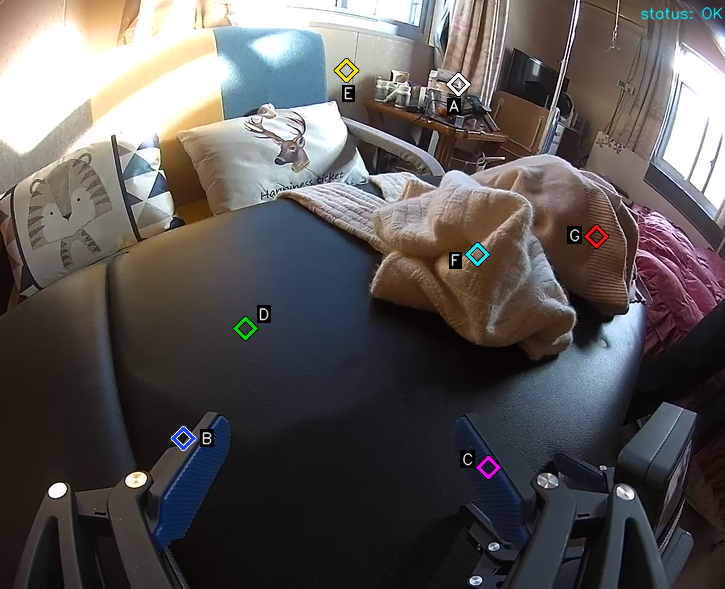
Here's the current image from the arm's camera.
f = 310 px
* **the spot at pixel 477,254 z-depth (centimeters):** 25
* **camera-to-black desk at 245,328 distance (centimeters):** 27
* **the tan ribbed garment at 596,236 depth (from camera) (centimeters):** 36
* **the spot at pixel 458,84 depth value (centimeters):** 125
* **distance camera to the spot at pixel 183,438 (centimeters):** 19
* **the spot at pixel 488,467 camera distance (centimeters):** 8
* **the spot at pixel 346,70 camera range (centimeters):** 115
